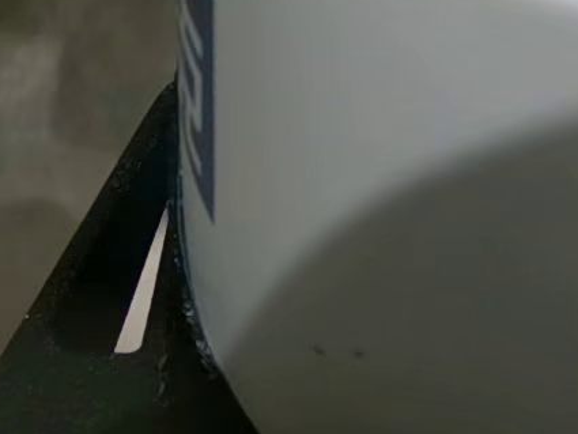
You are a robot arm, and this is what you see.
how far between pixel [86, 26] and pixel [29, 241]
Use cm. Tell me briefly.

approx 15.7 centimeters

What's the z-distance of pixel [86, 26] from the camera, in cm? Tell me briefly.

About 56.4 centimeters.

If I'm looking through this camera, how far away is pixel [29, 241], in cm? Tell me briefly.

Approximately 48.9 centimeters.

How much distance lies between pixel [60, 230] and pixel [57, 57], point to point, in cm? Tell me briefly.

~12.1 centimeters

Give me the depth of pixel [12, 119]. Use cm. Answer in a sentence.

I'd estimate 52.1 centimeters.

Give the depth of pixel [60, 230] relative to the camera. Use cm. Tell me briefly.

Depth: 49.7 centimeters.

Say the depth of pixel [57, 57]. Use cm. Tell me briefly.

Around 54.8 centimeters.

Estimate the true distance between pixel [12, 119] and pixel [46, 121]. Use cm. Tell me briefly.

Roughly 2.0 centimeters.

